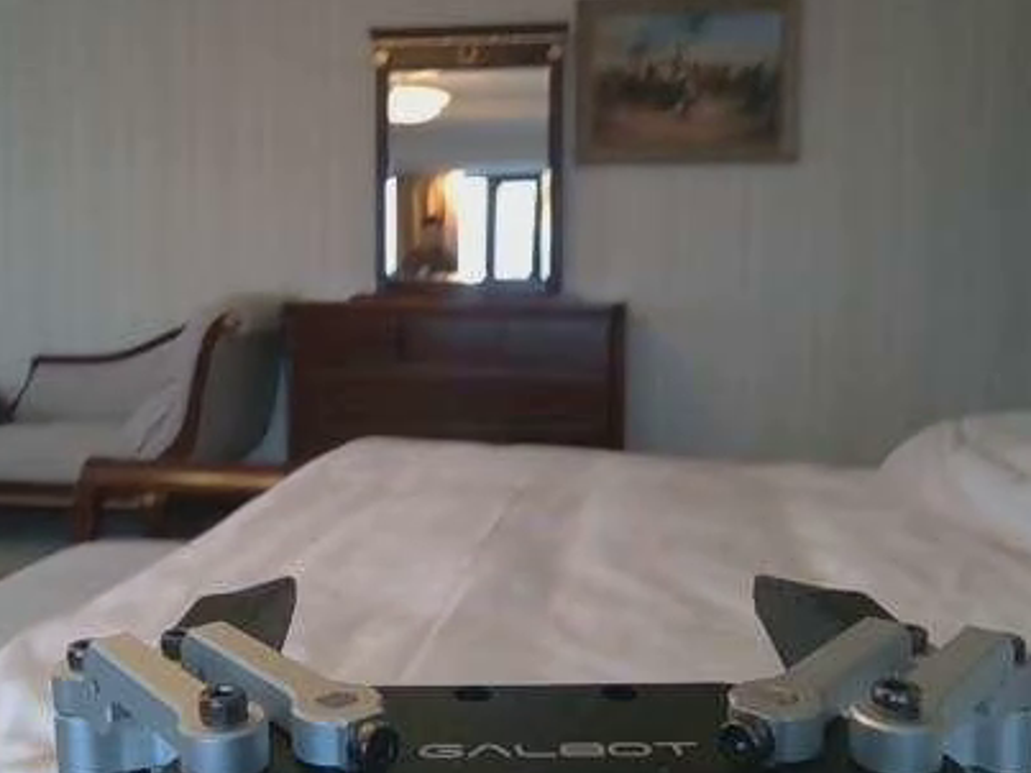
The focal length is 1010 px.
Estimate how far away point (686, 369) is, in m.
3.560
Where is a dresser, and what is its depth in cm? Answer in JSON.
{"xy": [413, 367], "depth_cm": 326.2}
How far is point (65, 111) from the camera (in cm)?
377.6
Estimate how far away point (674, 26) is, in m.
3.482
